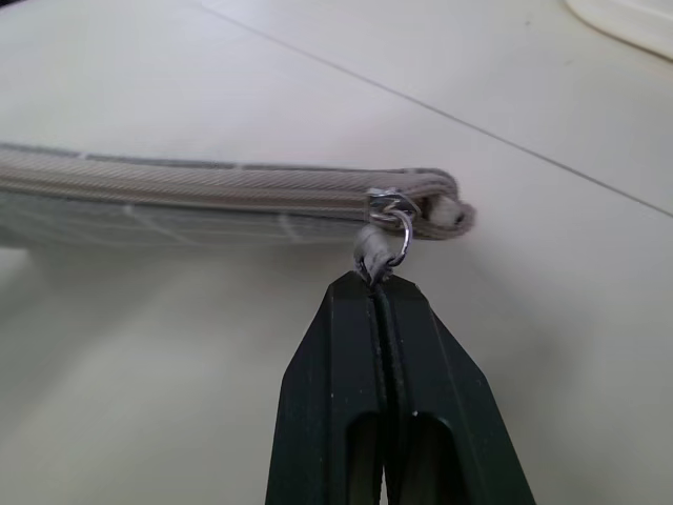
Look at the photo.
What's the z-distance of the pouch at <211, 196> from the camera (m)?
It's roughly 0.084 m from the lens.
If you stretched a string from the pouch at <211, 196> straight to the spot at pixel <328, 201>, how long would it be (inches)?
I get 0.9 in.
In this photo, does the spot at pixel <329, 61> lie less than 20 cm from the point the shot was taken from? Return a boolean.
false
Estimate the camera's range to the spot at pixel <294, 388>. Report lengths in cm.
Around 6.2 cm.
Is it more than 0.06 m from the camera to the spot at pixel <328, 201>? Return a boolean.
true
